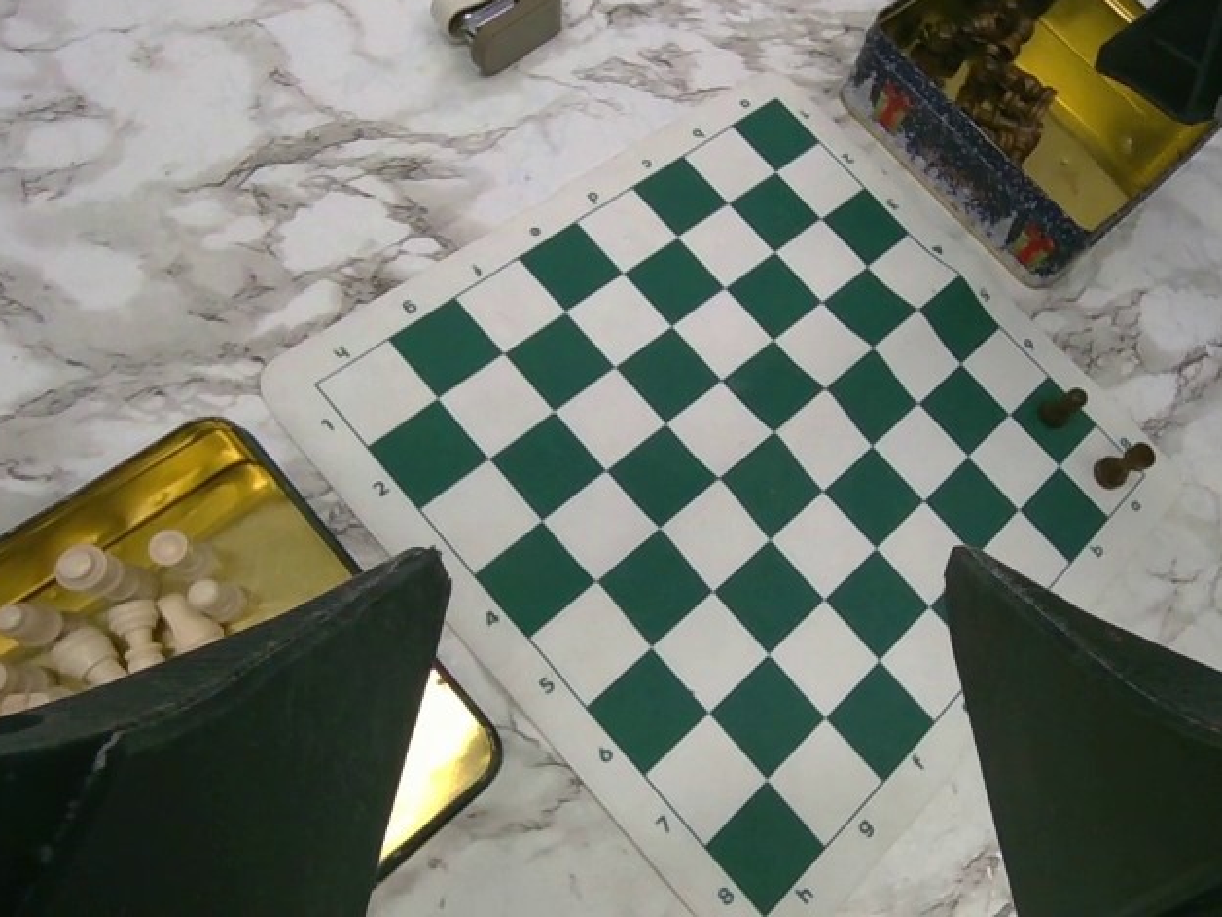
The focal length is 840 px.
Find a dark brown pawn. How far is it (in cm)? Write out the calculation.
Pixel: (1135, 460)
Edge pixels: (1096, 480), (1152, 452)
Size in pixels = √((1152 − 1096)² + (480 − 452)²) = 63 px
Real size ≈ 3.1 cm
Distance from the camera = focal length × real size ÷ size in pixels = 840 × 3.1 ÷ 63 = 41.3 cm
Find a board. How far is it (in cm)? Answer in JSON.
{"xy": [682, 405], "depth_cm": 40.5}
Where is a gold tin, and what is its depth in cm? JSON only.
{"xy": [201, 483], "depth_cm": 33.6}
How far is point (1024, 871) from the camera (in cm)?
11.1
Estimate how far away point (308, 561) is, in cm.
34.3
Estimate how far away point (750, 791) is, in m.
0.352
